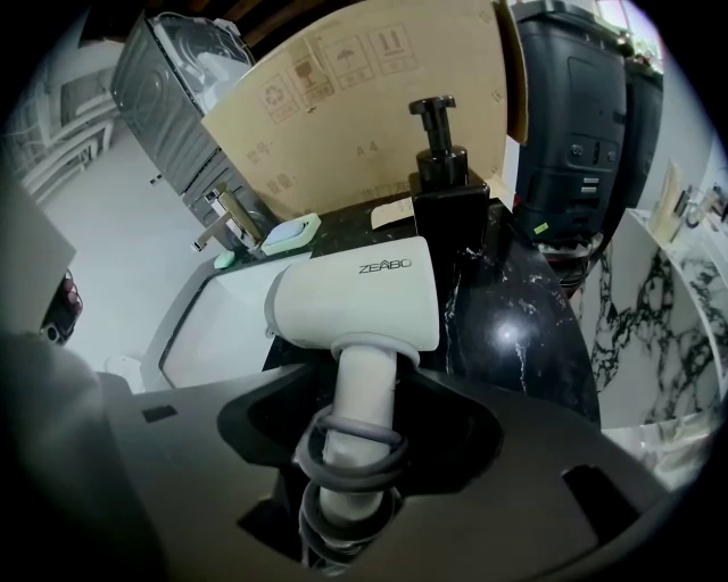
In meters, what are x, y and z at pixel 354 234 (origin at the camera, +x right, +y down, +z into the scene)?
(-0.011, -0.078, 0.258)

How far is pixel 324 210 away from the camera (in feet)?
1.189

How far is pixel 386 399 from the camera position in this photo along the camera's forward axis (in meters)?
0.078

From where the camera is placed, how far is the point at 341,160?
0.263 m

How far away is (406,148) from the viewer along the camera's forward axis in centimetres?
23.4

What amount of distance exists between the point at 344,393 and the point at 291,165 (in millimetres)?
364

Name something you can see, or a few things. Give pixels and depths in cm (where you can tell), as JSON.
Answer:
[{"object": "black sink counter", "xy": [524, 331]}, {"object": "black soap dispenser", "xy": [445, 183], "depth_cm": 12.5}, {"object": "white hair dryer", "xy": [355, 299]}]

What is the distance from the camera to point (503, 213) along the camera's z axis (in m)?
0.173

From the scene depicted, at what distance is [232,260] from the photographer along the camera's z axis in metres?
0.400

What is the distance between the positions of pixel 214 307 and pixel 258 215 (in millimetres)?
446

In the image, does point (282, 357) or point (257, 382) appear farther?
point (282, 357)

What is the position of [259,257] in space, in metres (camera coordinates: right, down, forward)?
(-0.226, -0.062, 0.347)

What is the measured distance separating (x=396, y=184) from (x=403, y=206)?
90 millimetres

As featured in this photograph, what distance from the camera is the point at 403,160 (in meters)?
0.253

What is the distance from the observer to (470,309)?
124mm

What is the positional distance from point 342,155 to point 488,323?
0.318 m

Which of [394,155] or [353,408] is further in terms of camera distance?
[394,155]

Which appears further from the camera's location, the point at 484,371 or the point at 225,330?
the point at 225,330
